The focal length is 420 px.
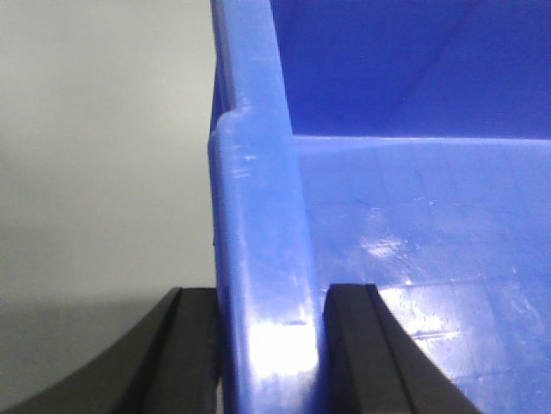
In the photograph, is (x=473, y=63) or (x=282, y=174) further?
(x=473, y=63)

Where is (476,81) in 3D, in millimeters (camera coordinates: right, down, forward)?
(138, -70, 279)

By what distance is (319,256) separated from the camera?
0.319 m

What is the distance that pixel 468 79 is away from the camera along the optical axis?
0.274 metres

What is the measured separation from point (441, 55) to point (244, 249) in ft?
0.700

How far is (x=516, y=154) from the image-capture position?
0.373 meters

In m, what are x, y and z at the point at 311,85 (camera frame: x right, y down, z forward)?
(0.030, -0.067, 0.274)

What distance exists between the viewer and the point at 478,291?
0.297 meters

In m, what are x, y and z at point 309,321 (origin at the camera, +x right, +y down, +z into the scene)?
(0.009, 0.027, 0.088)

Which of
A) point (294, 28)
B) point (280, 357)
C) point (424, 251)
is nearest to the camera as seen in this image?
point (280, 357)

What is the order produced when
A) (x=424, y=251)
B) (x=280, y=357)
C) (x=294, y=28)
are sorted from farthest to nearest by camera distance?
(x=424, y=251) > (x=294, y=28) > (x=280, y=357)

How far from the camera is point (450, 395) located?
70 millimetres

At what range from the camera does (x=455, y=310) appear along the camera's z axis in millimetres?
276

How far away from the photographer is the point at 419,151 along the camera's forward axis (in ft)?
1.086

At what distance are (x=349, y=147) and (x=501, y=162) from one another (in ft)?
0.466

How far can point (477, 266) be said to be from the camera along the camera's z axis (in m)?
0.308

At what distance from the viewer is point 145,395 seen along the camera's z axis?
7.3 cm

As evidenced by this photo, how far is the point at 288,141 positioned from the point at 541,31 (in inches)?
9.69

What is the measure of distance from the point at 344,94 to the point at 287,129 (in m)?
0.179

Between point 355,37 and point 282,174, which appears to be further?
point 355,37

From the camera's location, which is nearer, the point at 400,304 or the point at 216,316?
the point at 216,316

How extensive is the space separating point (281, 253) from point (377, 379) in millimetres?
32

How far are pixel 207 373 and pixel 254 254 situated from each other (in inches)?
1.01
